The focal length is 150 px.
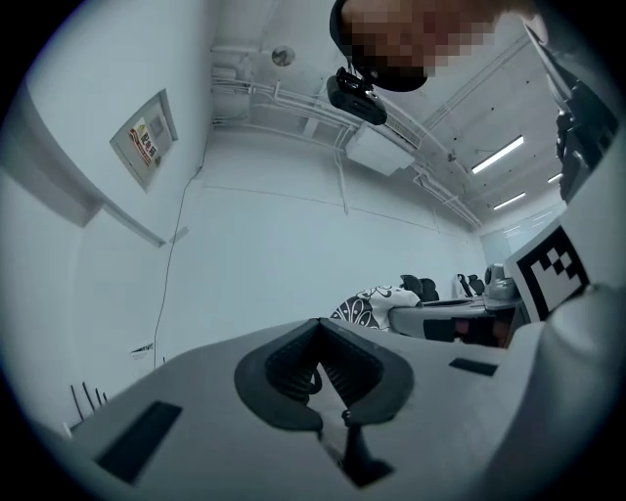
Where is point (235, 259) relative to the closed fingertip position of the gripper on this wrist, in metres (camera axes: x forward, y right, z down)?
(1.014, -0.663, 0.033)

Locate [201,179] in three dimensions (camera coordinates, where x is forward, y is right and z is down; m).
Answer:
(1.064, -1.017, -0.630)

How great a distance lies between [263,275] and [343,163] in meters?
1.577

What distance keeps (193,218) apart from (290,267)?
941 mm

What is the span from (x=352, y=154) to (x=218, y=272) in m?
1.942

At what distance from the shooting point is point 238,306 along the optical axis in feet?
3.582

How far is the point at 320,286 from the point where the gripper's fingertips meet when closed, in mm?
1296

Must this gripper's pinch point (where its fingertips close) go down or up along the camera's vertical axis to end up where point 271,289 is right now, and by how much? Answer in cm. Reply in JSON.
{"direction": "down", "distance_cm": 28.7}

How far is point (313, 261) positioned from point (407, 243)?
1.464 meters

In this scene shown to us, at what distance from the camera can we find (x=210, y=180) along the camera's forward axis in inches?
43.07

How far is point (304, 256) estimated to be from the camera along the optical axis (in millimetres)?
1346

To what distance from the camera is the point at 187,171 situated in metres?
0.995

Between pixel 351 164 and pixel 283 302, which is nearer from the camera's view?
pixel 283 302

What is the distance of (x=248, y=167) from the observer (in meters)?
1.238

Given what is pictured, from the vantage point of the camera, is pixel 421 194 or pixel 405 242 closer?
pixel 405 242

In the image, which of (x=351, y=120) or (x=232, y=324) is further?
(x=351, y=120)

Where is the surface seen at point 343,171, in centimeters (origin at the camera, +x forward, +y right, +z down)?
(164.2, 34.7, -93.8)

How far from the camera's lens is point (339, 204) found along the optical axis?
1.557 metres

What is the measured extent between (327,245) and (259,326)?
969mm

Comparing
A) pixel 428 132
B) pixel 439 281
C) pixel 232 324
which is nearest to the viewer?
pixel 232 324

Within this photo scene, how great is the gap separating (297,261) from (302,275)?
13.3 centimetres

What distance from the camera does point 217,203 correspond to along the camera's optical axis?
110.6 cm

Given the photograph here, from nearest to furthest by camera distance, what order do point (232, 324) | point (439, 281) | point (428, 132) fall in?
1. point (232, 324)
2. point (428, 132)
3. point (439, 281)

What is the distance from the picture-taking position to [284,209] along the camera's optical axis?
1.323 meters

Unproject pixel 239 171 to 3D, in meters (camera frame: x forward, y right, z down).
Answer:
(1.198, -0.709, -0.728)

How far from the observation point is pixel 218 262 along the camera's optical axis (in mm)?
1070

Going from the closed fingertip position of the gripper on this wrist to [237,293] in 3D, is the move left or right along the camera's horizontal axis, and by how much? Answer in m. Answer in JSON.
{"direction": "left", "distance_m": 0.646}
